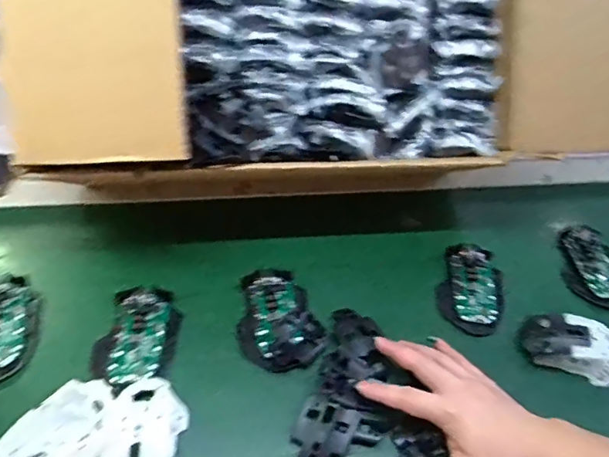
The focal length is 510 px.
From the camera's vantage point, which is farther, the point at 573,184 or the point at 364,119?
the point at 573,184

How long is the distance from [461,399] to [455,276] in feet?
0.572

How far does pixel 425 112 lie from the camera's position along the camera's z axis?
0.559 m

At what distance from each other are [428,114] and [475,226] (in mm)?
170

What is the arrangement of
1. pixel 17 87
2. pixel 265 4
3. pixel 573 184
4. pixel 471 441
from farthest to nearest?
1. pixel 573 184
2. pixel 265 4
3. pixel 17 87
4. pixel 471 441

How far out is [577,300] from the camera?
0.562 m

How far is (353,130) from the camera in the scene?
536mm

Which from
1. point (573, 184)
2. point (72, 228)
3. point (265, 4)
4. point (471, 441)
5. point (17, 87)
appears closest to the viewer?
point (471, 441)

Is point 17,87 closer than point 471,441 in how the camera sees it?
No

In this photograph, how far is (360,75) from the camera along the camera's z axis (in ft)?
1.797

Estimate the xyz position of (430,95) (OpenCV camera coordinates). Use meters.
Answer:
(0.139, -0.147, 0.559)

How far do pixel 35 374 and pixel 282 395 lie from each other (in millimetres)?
238

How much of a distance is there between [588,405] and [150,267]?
1.634 feet

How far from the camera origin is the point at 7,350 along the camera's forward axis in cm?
51.0

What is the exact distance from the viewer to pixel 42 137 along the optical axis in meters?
0.481

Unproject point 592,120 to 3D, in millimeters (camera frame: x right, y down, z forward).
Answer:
(410, -153, 702)

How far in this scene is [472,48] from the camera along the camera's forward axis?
547 millimetres

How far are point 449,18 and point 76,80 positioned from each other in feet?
1.234

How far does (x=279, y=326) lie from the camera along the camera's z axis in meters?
0.529

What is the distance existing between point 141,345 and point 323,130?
28.2cm

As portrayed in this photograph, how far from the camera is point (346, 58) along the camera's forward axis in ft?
1.804

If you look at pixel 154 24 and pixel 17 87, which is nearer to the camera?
pixel 154 24

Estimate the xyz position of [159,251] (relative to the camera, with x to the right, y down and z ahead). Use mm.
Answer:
(-165, 26, 599)
